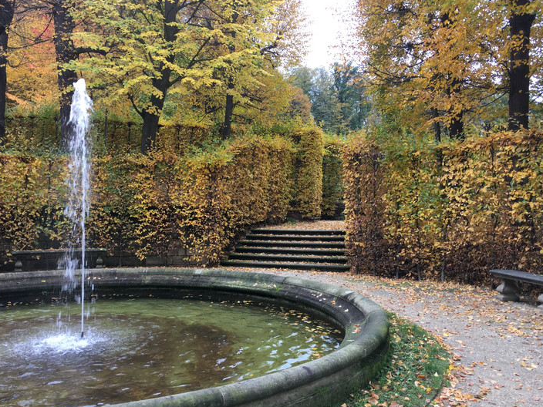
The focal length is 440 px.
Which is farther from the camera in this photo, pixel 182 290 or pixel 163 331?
pixel 182 290

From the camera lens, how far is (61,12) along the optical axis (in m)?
13.8

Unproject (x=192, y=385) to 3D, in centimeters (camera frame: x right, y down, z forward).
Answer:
(-77, 177, 430)

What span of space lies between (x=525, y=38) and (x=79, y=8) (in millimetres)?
12906

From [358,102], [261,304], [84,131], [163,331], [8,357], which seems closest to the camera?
[8,357]

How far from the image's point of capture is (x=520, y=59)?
10005 millimetres

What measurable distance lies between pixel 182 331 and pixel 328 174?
14943mm

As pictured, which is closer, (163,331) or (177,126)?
(163,331)

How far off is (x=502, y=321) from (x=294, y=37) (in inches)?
637

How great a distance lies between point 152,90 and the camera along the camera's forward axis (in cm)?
1256

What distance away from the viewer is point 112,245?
11.2 m

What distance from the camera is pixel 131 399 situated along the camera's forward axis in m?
3.97

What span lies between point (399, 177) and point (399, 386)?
21.7 ft

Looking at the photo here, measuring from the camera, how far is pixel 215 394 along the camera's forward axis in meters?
3.09

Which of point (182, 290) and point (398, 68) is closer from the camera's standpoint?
point (182, 290)

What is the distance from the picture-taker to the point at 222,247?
11.9 meters

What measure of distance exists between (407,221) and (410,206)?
1.11 feet

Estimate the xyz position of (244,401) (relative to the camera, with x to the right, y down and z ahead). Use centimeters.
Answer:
(-19, 142, 319)

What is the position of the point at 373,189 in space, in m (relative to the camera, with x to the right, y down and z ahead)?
(2.43, -0.34, 10.57)

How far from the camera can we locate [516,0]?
9636 millimetres

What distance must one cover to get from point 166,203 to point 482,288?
7.49 m

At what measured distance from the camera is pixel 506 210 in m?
8.49

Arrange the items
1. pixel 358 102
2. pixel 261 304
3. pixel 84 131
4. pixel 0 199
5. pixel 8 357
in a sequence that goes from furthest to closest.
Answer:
pixel 358 102 → pixel 84 131 → pixel 0 199 → pixel 261 304 → pixel 8 357
